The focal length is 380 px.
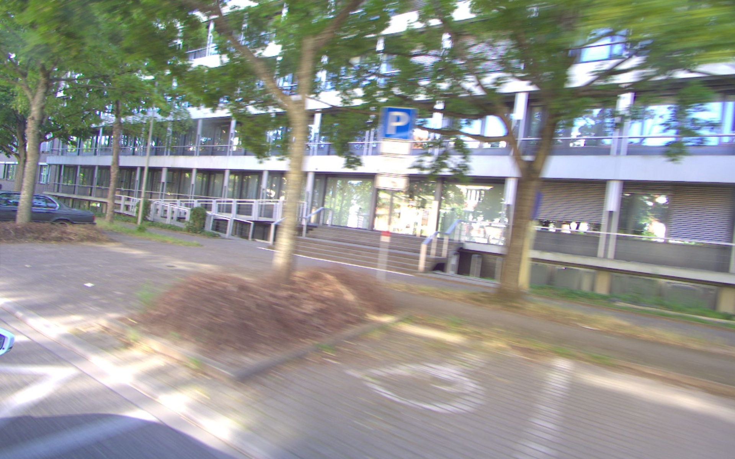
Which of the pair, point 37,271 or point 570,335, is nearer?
point 570,335

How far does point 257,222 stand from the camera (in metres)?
22.7

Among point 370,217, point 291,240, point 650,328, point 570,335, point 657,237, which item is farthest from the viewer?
point 370,217

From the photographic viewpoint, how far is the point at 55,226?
13188 mm

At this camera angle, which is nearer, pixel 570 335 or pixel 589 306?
pixel 570 335

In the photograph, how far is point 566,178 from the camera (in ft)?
49.6

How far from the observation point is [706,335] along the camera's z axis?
291 inches

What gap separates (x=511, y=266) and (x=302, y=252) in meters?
9.94

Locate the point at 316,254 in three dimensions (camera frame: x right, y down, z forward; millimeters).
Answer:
(-2207, 574, 15821)

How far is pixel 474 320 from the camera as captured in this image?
6627mm

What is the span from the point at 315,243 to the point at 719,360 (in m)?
13.8

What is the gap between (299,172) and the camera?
5601 mm

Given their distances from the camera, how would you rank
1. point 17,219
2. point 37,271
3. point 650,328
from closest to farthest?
point 37,271, point 650,328, point 17,219

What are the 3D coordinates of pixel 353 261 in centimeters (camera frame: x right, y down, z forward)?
(-64, 83, 1484)

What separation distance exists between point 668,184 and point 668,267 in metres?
3.23

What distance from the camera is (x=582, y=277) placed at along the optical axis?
15669mm

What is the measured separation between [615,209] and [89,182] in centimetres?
4604

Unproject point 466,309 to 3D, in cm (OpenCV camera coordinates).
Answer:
(194, 134, 755)

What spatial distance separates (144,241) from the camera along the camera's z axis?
14074 millimetres

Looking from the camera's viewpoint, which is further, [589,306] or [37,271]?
[589,306]

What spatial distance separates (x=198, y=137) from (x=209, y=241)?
45.3 feet

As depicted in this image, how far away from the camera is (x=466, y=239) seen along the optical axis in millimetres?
18664

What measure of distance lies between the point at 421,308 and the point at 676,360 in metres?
3.89
